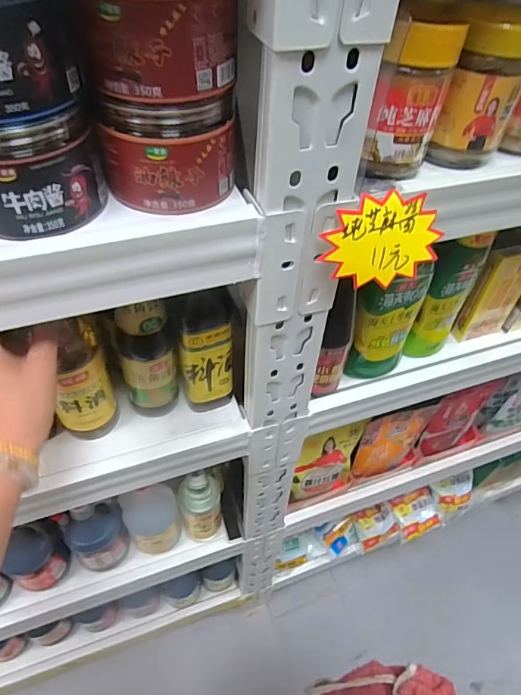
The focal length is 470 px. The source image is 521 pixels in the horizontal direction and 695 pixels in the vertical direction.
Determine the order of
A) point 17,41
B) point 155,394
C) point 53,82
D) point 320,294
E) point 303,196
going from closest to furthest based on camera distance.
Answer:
point 17,41
point 53,82
point 303,196
point 320,294
point 155,394

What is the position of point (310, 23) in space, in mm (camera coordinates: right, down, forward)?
(28, -181, 261)

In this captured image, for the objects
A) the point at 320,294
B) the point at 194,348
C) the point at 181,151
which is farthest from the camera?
the point at 194,348

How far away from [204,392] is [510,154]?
15.84 inches

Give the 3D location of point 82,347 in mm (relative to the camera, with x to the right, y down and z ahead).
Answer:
(-176, 0, 462)

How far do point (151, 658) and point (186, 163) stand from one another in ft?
4.326

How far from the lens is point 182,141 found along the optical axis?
1.017 feet

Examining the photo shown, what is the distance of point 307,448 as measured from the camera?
770mm

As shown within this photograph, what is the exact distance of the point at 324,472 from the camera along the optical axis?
0.816 meters

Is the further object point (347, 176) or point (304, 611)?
point (304, 611)

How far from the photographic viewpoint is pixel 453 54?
0.342 m

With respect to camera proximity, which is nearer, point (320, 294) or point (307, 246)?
point (307, 246)

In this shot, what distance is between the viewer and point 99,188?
13.24 inches

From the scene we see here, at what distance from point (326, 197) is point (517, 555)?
63.80 inches

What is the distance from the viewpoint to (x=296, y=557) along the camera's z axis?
1203 millimetres

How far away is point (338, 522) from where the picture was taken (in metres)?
1.219

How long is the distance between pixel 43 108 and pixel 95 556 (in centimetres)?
69.4

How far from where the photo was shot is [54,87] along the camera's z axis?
27.0 cm

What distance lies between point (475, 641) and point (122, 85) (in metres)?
1.518

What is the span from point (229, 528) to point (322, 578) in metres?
0.667

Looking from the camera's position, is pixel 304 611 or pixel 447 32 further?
pixel 304 611

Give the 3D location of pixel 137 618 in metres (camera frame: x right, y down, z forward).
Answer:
(-0.288, 0.633, 1.089)

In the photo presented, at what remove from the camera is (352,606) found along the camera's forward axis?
134.0cm
